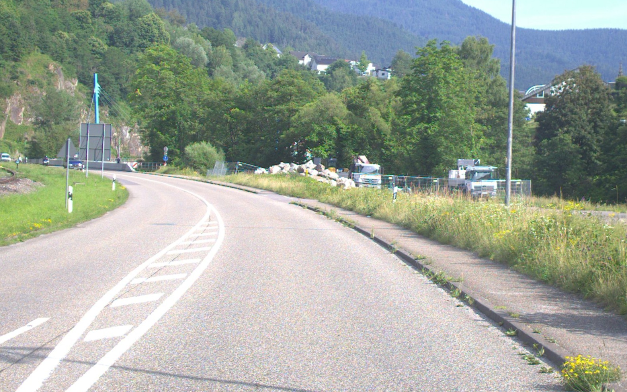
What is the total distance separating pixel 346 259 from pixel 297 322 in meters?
10.7

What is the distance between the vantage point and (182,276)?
69.0 feet

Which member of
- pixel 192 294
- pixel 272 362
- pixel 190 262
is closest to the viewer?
pixel 272 362

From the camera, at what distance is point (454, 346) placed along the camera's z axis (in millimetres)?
12550

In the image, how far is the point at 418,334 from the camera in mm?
13435

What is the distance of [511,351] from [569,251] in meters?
6.73

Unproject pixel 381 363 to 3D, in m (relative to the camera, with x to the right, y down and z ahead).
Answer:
(0.56, 1.39, 11.35)

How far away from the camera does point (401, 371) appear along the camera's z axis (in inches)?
432

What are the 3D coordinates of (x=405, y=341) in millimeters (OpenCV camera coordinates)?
(872, 1366, 12900)

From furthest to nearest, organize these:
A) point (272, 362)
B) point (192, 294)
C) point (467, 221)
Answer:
point (467, 221), point (192, 294), point (272, 362)

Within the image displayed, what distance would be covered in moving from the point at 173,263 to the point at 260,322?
9.90 m

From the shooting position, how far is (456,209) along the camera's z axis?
108ft

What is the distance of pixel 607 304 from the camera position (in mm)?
15784

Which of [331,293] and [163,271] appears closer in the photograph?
[331,293]

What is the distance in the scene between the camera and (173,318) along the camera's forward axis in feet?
48.5

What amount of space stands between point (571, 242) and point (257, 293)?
15.2 feet

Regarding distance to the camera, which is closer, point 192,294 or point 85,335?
point 85,335

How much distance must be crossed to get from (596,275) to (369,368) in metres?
6.72

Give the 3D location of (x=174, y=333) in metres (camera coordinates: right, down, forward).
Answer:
(-1.36, 1.33, 13.34)

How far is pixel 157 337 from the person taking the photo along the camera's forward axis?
12934 millimetres

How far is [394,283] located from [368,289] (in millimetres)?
944

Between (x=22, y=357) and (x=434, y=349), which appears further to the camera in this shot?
(x=434, y=349)

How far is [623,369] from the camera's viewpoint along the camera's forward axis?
33.8 ft
